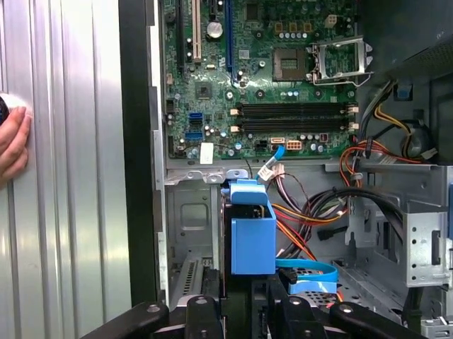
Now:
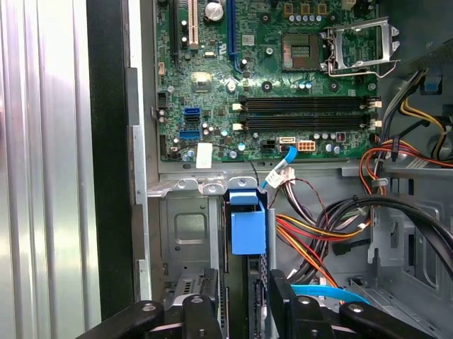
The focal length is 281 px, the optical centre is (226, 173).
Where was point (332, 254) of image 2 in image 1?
[317, 239]
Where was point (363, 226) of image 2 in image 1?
[341, 213]
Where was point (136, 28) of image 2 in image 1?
[156, 56]
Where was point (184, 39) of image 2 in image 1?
[189, 53]
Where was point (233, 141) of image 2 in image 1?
[231, 141]
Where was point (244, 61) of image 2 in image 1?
[240, 73]
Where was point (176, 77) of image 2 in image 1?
[182, 86]
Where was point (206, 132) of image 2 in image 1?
[208, 133]
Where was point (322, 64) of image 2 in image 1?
[308, 75]
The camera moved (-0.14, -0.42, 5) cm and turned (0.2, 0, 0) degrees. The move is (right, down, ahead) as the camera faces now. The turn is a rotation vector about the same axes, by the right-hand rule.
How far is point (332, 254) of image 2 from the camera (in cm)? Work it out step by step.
Match in image 1: (317, 239)
Lens distortion: small
With the camera's turn undone = (317, 239) rotated by (-0.2, 0, 0) degrees = (317, 240)
Shift in x = 317 - 332 = -15 px
Pixels from centre = 317 - 226 = 91 px
Depth = (focal length × move right - pixels from centre × move ahead) / shift = (281 × (-0.14) - 91 × 5) / (-15) = (-39.34 - 455) / (-15) = -494.34 / (-15) = 33.0 cm
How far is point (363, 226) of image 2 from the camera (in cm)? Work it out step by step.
Match in image 1: (341, 213)
Lens distortion: small
With the camera's turn undone = (341, 213) rotated by (-0.2, 0, 0) degrees = (341, 214)
Shift in x = 341 - 363 = -22 px
Pixels from centre = 341 - 226 = 115 px
Depth = (focal length × move right - pixels from centre × move ahead) / shift = (281 × (-0.14) - 115 × 5) / (-22) = (-39.34 - 575) / (-22) = -614.34 / (-22) = 27.9 cm
